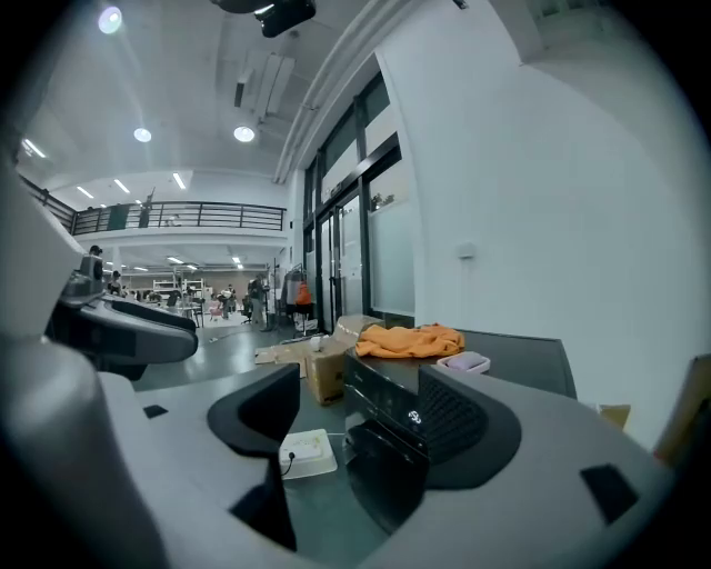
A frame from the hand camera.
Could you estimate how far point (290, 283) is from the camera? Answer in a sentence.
Point (290, 283) has a depth from the camera of 11.9 ft.
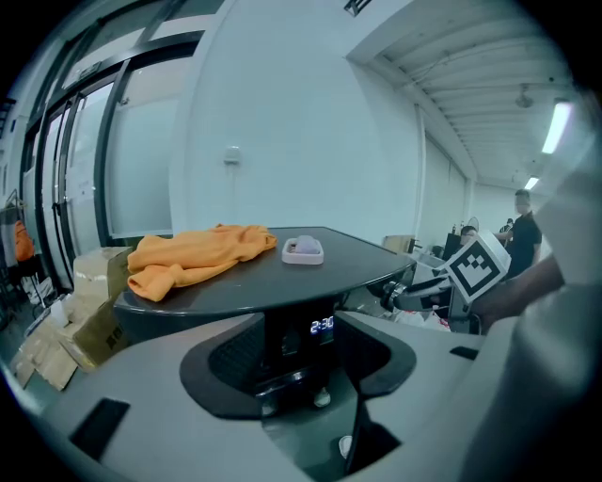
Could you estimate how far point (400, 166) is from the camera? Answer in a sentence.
Point (400, 166) has a depth from the camera of 3.8 ft.
